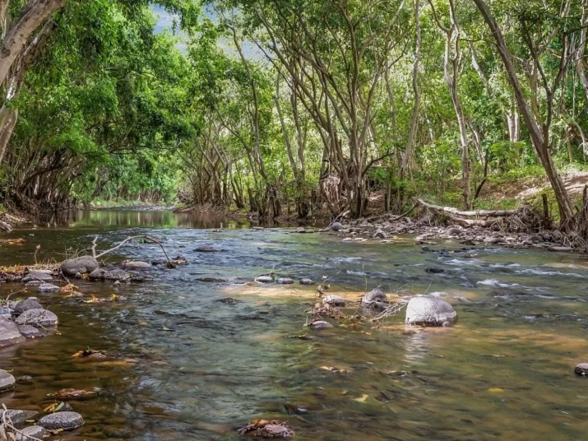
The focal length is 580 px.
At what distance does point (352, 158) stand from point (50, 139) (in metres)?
13.0

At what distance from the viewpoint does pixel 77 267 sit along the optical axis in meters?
8.71

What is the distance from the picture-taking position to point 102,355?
4.53 m

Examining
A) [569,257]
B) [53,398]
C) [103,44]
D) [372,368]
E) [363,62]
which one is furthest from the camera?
[363,62]

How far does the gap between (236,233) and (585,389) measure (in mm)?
15361

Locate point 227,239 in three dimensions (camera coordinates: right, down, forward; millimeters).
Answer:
(-1870, 540, 16138)

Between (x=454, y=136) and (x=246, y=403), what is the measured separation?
82.2ft

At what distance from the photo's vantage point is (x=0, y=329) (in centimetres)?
491

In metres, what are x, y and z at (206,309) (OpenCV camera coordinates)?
(-0.98, 1.00, 6.44)

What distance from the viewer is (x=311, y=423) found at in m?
3.32

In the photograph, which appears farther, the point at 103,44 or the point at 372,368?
the point at 103,44

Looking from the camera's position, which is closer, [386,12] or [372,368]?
[372,368]

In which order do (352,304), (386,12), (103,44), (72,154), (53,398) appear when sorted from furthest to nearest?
(72,154) > (386,12) > (103,44) > (352,304) > (53,398)

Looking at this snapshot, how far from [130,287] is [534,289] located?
5541 millimetres

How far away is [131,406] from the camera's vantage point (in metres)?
3.48

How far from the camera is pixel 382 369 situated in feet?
14.1

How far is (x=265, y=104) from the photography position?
3262 centimetres

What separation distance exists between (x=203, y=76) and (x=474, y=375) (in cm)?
2612

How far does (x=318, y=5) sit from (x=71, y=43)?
334 inches

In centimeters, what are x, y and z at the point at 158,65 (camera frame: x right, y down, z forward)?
(-582, -664, 2451)

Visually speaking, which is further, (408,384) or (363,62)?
(363,62)

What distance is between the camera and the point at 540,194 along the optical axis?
17528 millimetres

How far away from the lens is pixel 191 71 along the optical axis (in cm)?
2895
